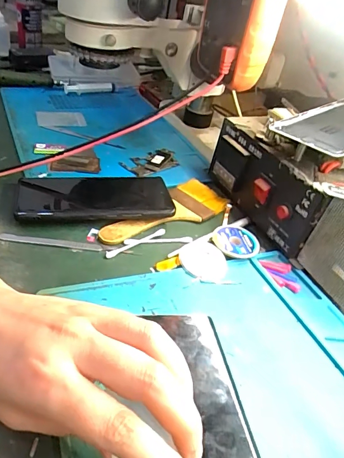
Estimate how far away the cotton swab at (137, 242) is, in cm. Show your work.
Endpoints: (104, 256), (165, 231)
Actual size ≈ 6.5 cm
Size in pixels = √((165 - 104)² + (256 - 231)²) = 66 px
Focal length ≈ 370 px
Depth = focal length · actual size / size in pixels = 370 · 6.5 / 66 = 36.4 cm
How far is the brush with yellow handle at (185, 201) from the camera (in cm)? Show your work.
Endpoints: (102, 242), (215, 191)
Actual size ≈ 13.9 cm
Size in pixels = √((215 - 102)² + (242 - 191)²) = 124 px
Depth = focal length · actual size / size in pixels = 370 · 13.9 / 124 = 41.5 cm
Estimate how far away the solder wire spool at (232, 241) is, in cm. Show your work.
Endpoints: (212, 235), (259, 249)
Actual size ≈ 5.1 cm
Size in pixels = √((259 - 212)² + (249 - 235)²) = 49 px
Depth = focal length · actual size / size in pixels = 370 · 5.1 / 49 = 38.5 cm
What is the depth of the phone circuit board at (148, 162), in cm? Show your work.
Endpoints: (124, 168), (173, 153)
Actual size ≈ 7.1 cm
Size in pixels = √((173 - 124)² + (168 - 153)²) = 51 px
Depth = focal length · actual size / size in pixels = 370 · 7.1 / 51 = 51.5 cm
